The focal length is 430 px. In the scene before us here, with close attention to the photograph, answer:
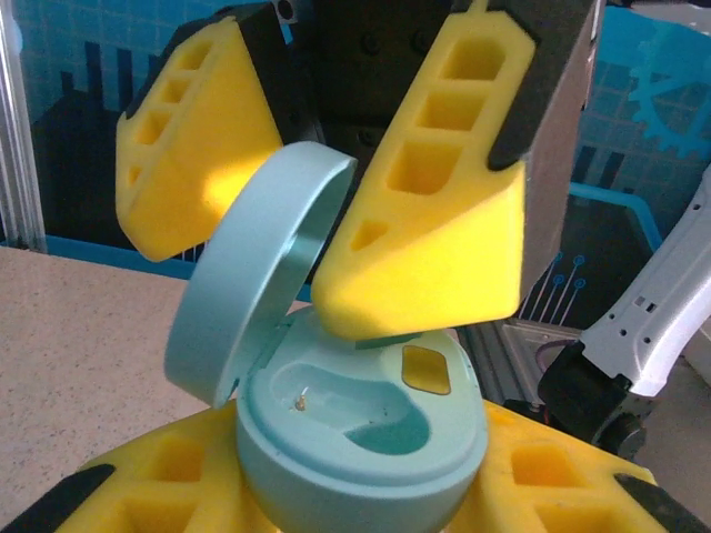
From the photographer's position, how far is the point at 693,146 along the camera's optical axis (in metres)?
0.599

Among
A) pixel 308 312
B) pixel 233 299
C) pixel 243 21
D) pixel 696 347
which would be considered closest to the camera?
pixel 233 299

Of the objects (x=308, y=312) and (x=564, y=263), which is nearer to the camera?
(x=308, y=312)

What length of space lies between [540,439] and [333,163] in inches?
2.17

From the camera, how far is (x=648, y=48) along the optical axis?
54.8 centimetres

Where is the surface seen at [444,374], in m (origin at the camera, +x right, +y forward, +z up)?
(0.015, 0.072, -0.018)

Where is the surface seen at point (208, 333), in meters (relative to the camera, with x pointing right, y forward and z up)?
(-0.021, 0.061, -0.010)

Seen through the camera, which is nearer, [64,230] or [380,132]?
[380,132]

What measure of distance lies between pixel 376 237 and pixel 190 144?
2.48 inches

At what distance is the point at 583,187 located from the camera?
63.0 centimetres

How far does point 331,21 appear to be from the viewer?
0.400ft

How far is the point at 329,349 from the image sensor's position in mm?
73

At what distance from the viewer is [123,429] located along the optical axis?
40.5cm

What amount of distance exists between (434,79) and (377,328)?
4.5 cm

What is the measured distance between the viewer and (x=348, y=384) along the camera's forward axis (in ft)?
0.218

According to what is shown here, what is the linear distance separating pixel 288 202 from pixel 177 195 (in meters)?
0.056

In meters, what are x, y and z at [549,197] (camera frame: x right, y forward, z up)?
(0.034, 0.076, 0.012)

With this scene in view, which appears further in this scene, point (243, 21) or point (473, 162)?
point (243, 21)

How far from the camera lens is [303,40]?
137mm

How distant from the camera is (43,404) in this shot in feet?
1.352

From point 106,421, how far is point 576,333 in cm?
68.2

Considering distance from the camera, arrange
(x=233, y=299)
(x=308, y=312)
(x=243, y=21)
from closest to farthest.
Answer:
(x=233, y=299), (x=308, y=312), (x=243, y=21)
